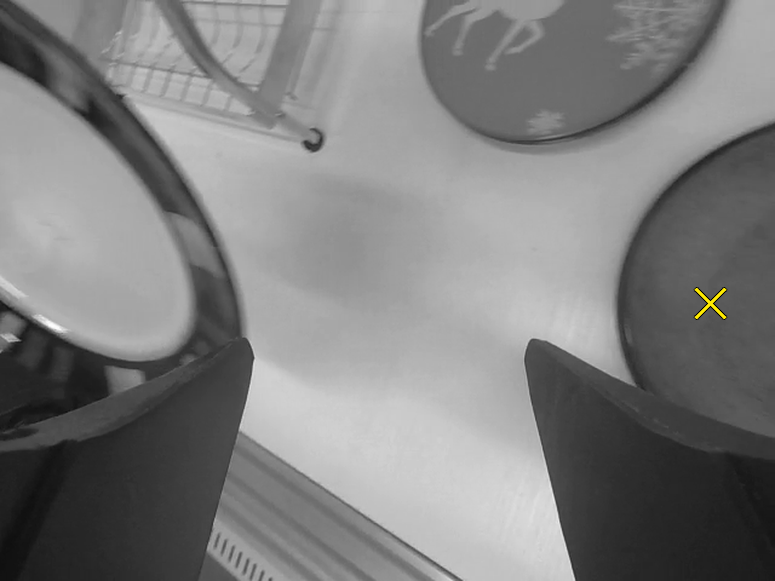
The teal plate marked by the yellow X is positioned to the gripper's right.
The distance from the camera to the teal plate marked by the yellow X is 29 centimeters.
